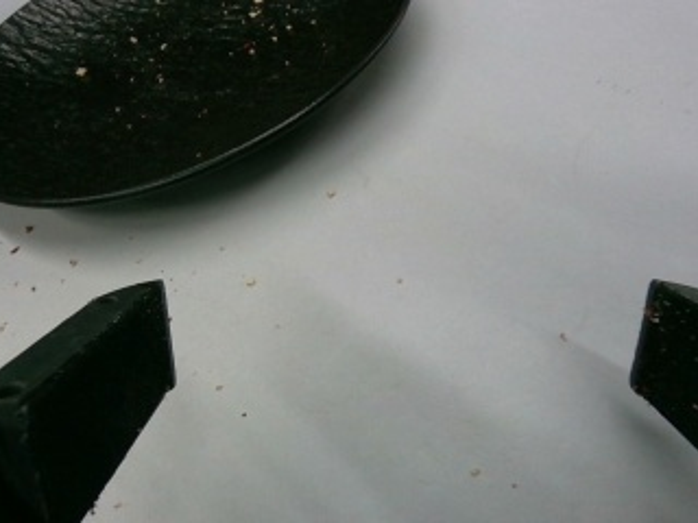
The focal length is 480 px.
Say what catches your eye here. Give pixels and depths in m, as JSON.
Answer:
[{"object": "plate", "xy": [166, 88], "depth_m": 0.198}]

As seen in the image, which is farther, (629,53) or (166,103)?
(166,103)

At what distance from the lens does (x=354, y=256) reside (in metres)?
0.14

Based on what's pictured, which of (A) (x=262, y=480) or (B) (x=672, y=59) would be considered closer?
(A) (x=262, y=480)

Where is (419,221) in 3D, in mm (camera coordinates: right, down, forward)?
(21, -12, 142)

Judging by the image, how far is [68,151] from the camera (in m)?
0.18

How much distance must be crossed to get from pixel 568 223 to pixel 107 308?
0.377ft

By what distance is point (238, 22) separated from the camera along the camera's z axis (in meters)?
0.22

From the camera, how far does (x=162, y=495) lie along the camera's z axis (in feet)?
0.37

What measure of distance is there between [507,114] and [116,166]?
13.4 cm

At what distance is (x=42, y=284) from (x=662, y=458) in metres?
0.18

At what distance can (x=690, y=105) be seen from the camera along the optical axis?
14.5 centimetres

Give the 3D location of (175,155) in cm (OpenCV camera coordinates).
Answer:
(-5.7, -3.5, 15.7)

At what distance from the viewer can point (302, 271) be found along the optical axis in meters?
0.14

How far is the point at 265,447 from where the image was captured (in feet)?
0.38

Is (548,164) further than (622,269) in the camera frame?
Yes

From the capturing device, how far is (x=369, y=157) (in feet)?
0.53
